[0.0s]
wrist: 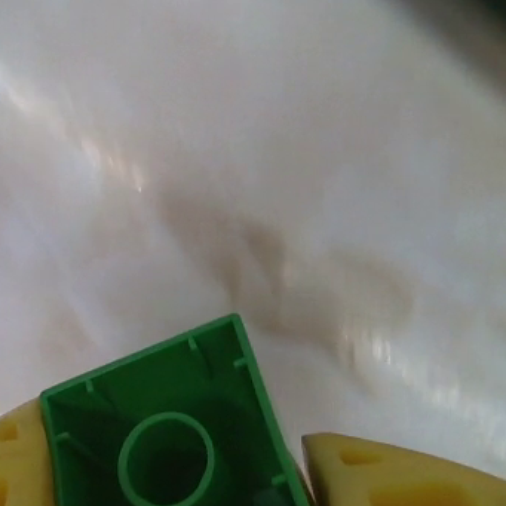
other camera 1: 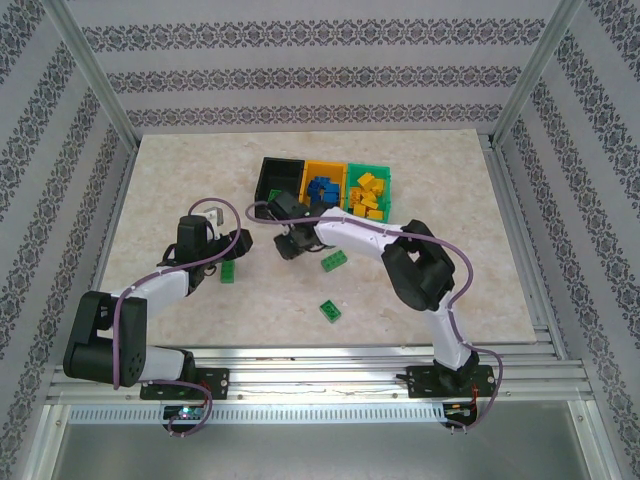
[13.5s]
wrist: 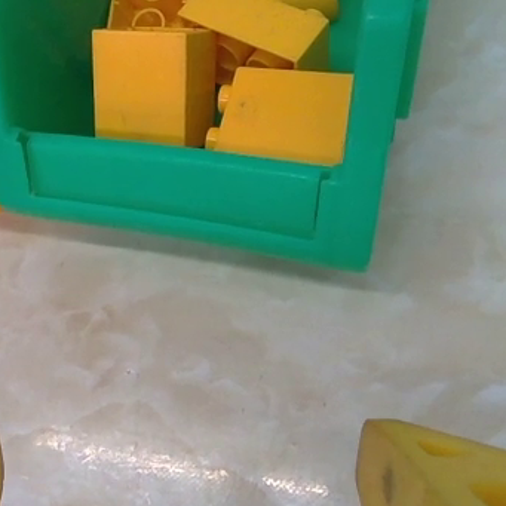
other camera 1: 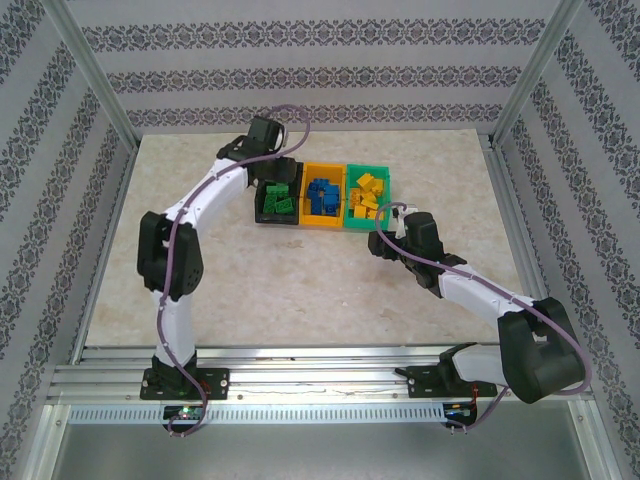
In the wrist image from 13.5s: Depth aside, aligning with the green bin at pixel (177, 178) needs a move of 0.0 cm to the left and 1.2 cm up.
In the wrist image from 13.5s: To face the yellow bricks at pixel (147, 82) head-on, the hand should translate 0.9 cm to the left and 3.4 cm up.
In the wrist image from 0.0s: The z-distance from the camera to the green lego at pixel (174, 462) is 8.5 cm.
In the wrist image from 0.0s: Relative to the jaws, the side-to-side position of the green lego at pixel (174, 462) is 0.1 cm to the left.
